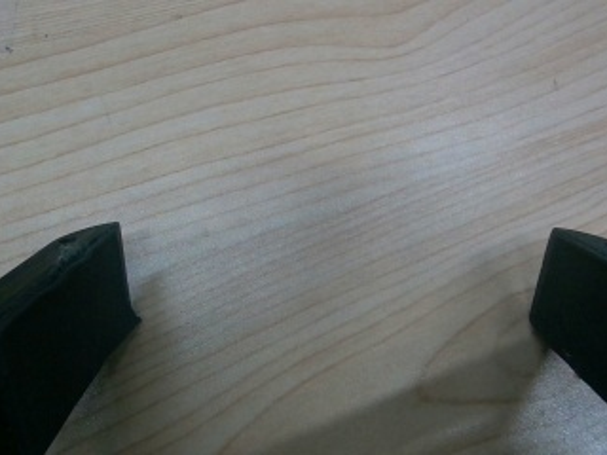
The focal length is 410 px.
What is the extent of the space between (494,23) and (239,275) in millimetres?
119

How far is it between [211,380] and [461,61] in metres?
0.119

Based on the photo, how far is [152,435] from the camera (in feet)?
0.278

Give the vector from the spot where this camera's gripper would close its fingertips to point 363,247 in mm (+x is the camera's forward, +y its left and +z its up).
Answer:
(-10, -8, 3)

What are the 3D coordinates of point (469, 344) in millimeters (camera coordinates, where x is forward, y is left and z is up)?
(94, -38, -27)

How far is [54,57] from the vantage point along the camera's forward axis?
127mm

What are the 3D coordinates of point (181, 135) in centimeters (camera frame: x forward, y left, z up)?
(11.6, 3.5, 2.6)

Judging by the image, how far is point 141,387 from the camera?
8.8 centimetres

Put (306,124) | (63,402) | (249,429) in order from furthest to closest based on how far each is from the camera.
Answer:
(306,124) → (249,429) → (63,402)

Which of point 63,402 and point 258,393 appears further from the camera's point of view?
point 258,393

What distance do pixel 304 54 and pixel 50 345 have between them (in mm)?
108

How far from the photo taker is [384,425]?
0.285 feet

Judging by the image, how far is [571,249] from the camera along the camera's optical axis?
7.5 centimetres

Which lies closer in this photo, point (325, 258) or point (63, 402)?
point (63, 402)

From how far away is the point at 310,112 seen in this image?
121mm

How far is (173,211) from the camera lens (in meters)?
0.106

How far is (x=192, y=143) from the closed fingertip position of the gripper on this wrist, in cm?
4.9

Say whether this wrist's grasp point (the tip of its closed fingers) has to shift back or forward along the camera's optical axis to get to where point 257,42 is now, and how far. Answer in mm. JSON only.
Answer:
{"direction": "forward", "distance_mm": 18}

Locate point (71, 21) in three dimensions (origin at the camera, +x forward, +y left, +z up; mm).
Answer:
(135, 78, 69)

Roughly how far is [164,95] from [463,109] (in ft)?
0.293

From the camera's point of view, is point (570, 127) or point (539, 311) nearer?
point (539, 311)

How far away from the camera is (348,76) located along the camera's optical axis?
12.7 centimetres

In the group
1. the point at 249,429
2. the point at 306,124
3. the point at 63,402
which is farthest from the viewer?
the point at 306,124

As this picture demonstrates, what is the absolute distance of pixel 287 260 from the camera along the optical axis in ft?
0.333

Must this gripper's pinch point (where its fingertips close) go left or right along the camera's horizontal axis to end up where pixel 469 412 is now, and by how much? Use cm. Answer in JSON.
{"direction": "right", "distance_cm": 2.9}

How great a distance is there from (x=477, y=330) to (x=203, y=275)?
0.065m

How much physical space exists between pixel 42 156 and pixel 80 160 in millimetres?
11
